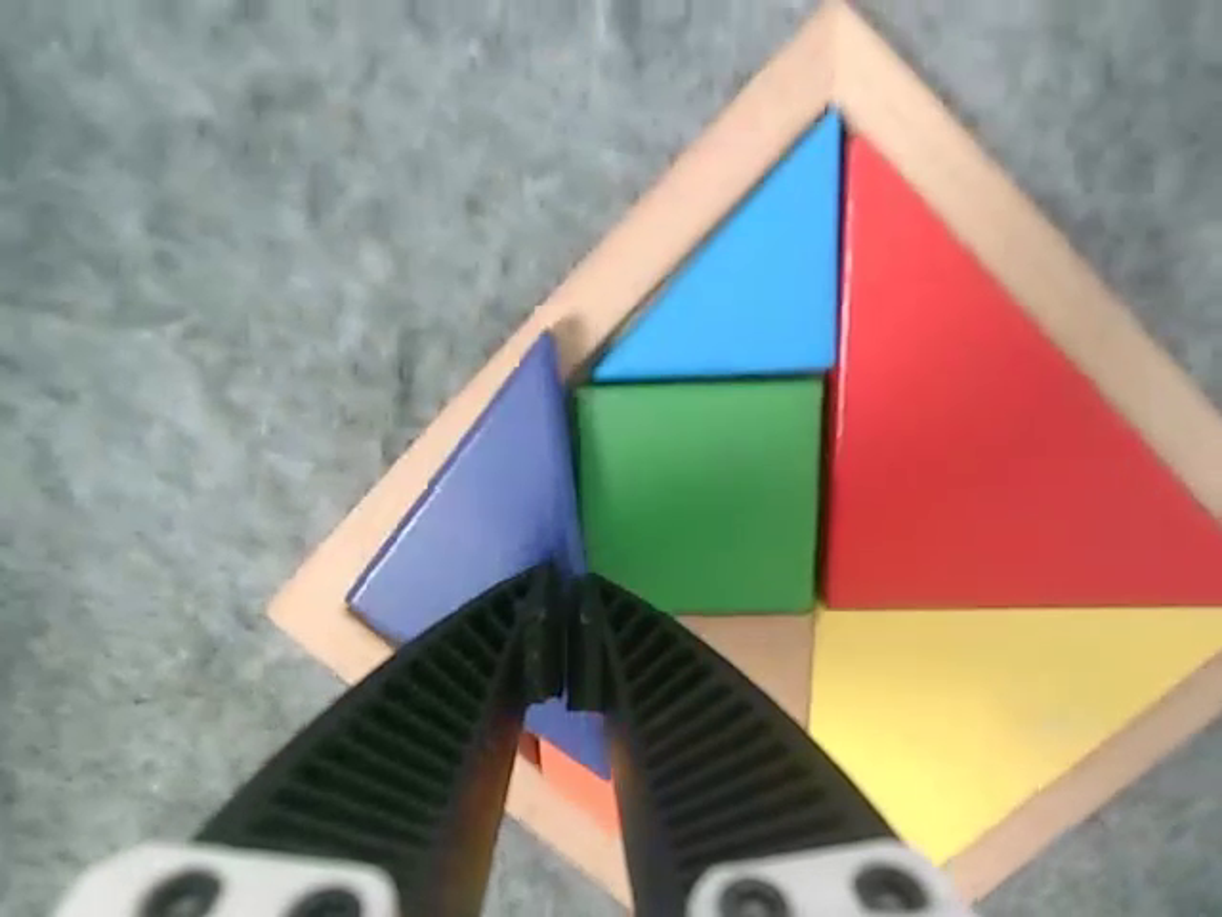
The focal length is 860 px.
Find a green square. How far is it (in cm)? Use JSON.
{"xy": [697, 472], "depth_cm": 12.6}
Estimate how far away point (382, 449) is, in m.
0.135
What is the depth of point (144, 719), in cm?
14.8
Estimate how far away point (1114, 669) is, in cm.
13.5
